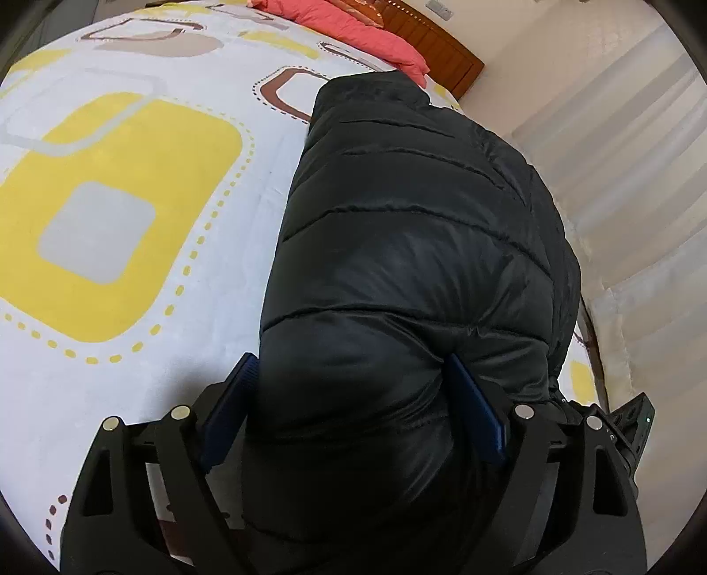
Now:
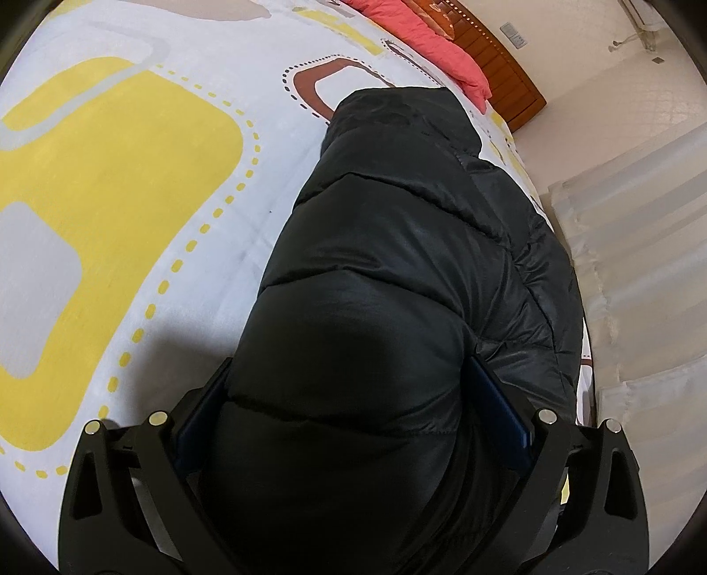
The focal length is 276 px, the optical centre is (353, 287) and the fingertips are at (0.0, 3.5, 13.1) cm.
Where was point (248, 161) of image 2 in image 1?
[248, 146]
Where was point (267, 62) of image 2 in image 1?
[237, 81]
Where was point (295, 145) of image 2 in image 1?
[275, 134]
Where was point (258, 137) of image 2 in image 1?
[249, 131]
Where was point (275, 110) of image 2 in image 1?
[256, 114]
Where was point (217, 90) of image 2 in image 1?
[212, 106]
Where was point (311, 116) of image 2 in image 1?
[280, 114]
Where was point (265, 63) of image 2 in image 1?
[236, 82]
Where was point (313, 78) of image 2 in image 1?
[273, 88]
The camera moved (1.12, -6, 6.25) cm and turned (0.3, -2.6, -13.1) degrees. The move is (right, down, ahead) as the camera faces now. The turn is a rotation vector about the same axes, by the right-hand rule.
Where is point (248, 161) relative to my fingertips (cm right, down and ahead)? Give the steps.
Same point in image 1: (248, 146)
Lens distortion: noticeable, but triangulation still works here
Corrected for the turn = (248, 146) rotated by (-0.3, 2.6, 13.1) degrees = (296, 131)
Parallax in x = 296 - 248 = 48 px
Pixels from centre = 296 - 353 = -57 px
Depth = (focal length * move right - pixels from centre * move ahead) / parallax = (276 * 1.12 - (-57) * 6.25) / 48 = (309.12 - (-356.25)) / 48 = 665.37 / 48 = 13.9 cm
Right of the camera ≈ -6.1 cm
Down from the camera ≈ -7.3 cm
Offset = (right, down, depth) - fingertips = (-6.1, -7.3, 13.9) - (0.0, 3.5, 13.1) = (-6.1, -10.8, 0.8) cm
Between the fingers? no
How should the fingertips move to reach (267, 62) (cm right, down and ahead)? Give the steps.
Same point in image 1: (237, 81)
Lens distortion: noticeable, but triangulation still works here
Corrected for the turn = (237, 81) rotated by (-0.3, 2.6, 13.1) degrees = (300, 67)
Parallax in x = 300 - 267 = 33 px
Pixels from centre = 300 - 353 = -53 px
Depth = (focal length * move right - pixels from centre * move ahead) / parallax = (276 * 1.12 - (-53) * 6.25) / 33 = (309.12 - (-331.25)) / 33 = 640.37 / 33 = 19.4 cm
Right of the camera ≈ -8.5 cm
Down from the camera ≈ -22.2 cm
Offset = (right, down, depth) - fingertips = (-8.5, -22.2, 19.4) - (0.0, 3.5, 13.1) = (-8.5, -25.7, 6.3) cm
Between the fingers? no
